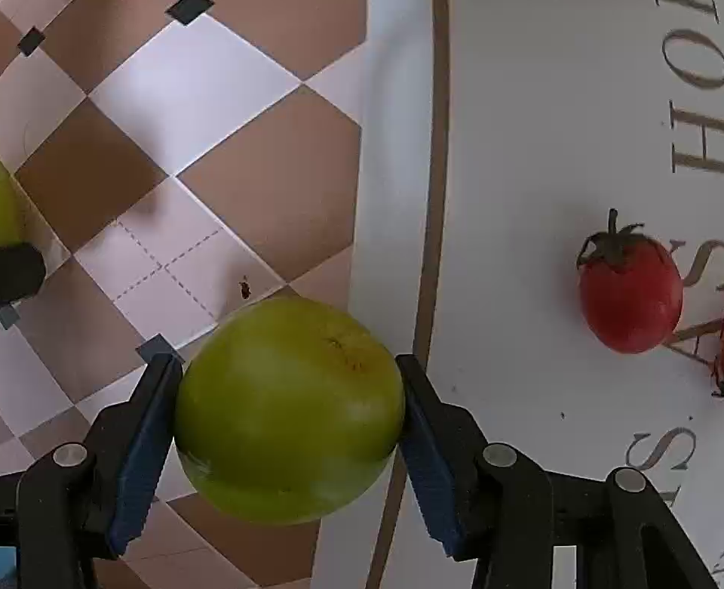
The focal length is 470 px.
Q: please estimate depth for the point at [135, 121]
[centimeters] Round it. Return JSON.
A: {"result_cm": 14}
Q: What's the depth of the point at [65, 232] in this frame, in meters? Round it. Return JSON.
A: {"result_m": 0.14}
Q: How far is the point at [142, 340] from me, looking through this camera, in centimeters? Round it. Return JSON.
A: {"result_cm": 15}
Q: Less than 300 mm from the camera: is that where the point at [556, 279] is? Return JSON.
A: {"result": true}
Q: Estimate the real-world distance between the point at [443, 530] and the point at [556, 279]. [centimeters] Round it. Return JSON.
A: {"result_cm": 8}
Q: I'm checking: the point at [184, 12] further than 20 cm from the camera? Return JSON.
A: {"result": false}
